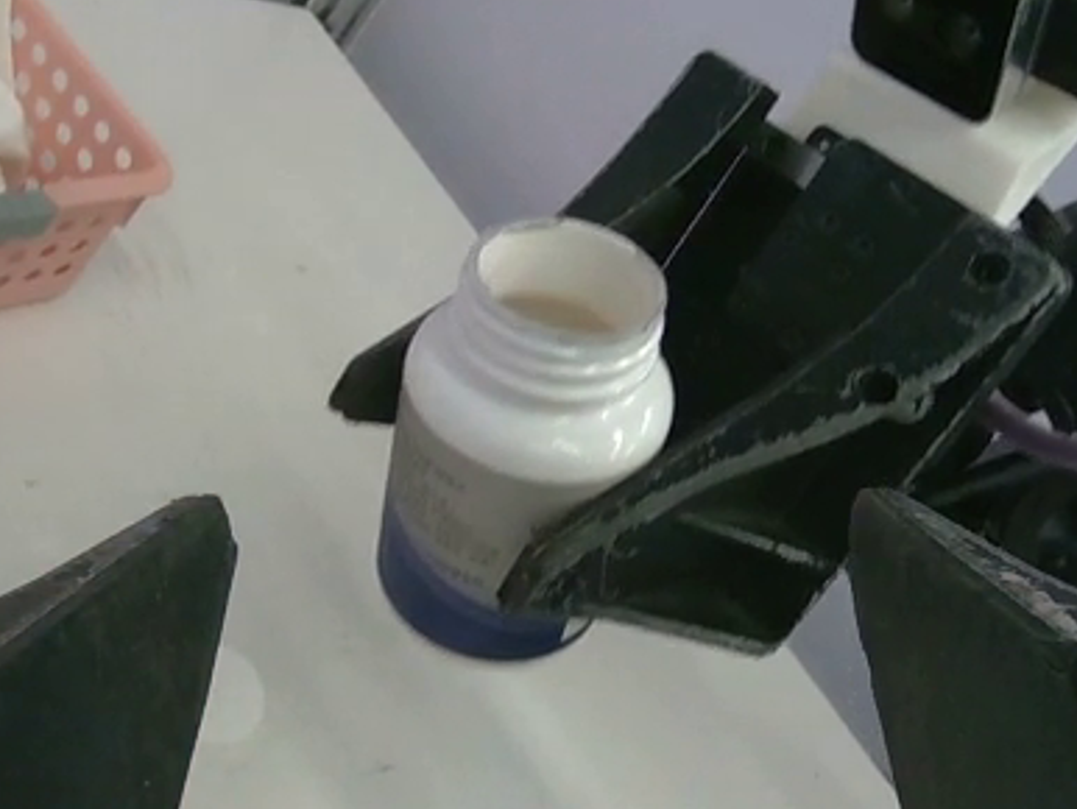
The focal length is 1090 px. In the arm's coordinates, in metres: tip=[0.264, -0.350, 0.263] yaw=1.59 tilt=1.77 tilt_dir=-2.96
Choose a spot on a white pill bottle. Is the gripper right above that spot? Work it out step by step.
White pill bottle: at (539, 386)
Spot straight below the gripper: below the image
Offset right in the image ~ 0.002 m
Offset up in the image ~ 0.034 m
Image right, in the arm's axes = (cos(yaw), sin(yaw)) = (cos(1.59), sin(1.59)) = (-0.019, 1.000)
Image up, in the arm's axes = (-sin(yaw), cos(yaw)) = (-1.000, -0.019)
Move = offset right * image right + offset up * image up = 0.002 * (-0.019, 1.000) + 0.034 * (-1.000, -0.019) = (-0.034, 0.001) m
Goal = tip + move = (0.264, -0.350) + (-0.034, 0.001) = (0.230, -0.349) m
Distance to move = sqrt((-0.034)**2 + 0.001**2) = 0.034 m
Lined up (within 0.02 m)? 0.034 >= 0.02, so no
